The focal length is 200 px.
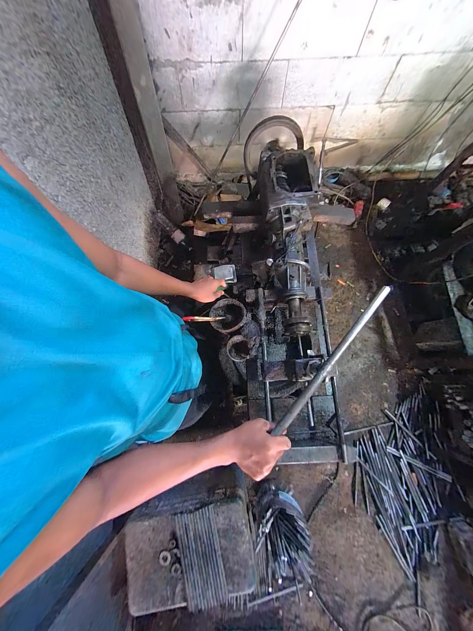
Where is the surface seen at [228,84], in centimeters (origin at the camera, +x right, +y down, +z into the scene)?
(-4.5, -132.2, 114.7)

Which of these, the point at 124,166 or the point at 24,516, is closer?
the point at 24,516

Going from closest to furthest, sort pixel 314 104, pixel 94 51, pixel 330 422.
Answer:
pixel 330 422 → pixel 94 51 → pixel 314 104

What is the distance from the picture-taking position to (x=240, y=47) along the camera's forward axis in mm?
1017

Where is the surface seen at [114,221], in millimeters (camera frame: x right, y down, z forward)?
(-604, -463, 994)

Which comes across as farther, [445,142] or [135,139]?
[445,142]

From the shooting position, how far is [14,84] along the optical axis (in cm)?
55.0

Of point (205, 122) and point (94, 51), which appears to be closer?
point (94, 51)

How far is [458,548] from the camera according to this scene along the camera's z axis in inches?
41.36

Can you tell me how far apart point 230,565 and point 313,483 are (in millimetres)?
587

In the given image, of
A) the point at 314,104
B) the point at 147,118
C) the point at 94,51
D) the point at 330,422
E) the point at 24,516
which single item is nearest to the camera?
the point at 24,516

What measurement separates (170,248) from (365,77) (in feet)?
4.941

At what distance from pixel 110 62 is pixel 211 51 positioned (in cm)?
50.0

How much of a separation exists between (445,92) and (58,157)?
2035 millimetres

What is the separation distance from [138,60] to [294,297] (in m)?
1.327

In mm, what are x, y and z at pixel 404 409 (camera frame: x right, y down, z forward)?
(1037, 577, 1237)

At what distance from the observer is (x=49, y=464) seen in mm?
197

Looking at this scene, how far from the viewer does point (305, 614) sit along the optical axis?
1.000 m

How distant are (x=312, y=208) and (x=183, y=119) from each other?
4.104 ft

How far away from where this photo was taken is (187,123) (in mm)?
1324

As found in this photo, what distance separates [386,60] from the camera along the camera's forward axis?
1.056m

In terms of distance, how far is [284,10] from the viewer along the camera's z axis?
0.916 m

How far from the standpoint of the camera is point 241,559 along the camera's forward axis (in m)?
0.766
